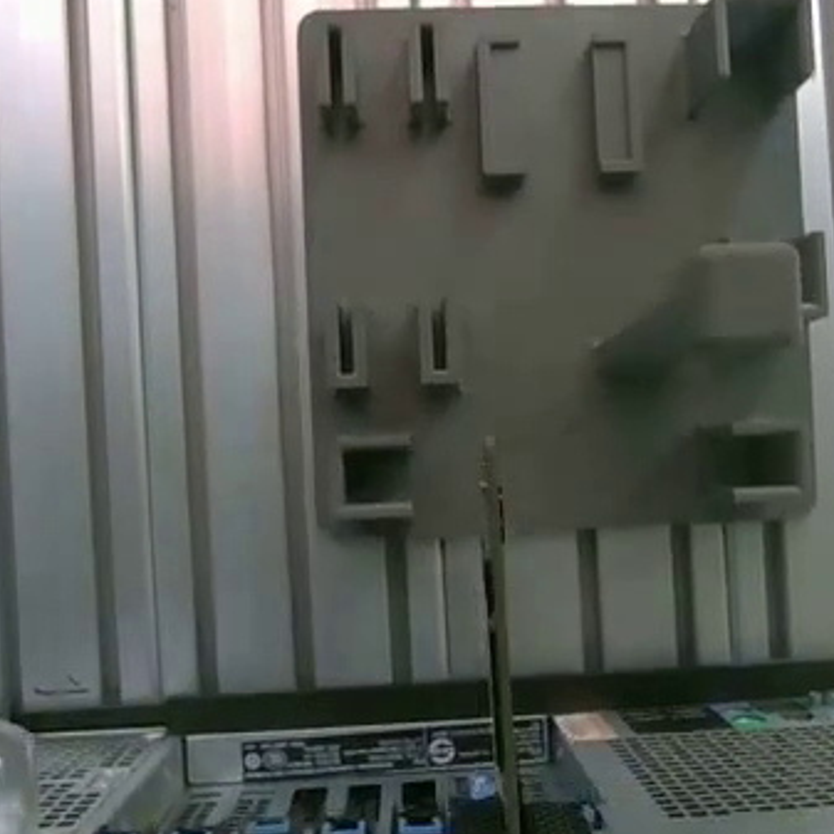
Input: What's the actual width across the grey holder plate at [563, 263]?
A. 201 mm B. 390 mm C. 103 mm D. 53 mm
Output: A.
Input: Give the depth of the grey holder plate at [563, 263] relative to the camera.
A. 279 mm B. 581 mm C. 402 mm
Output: C.
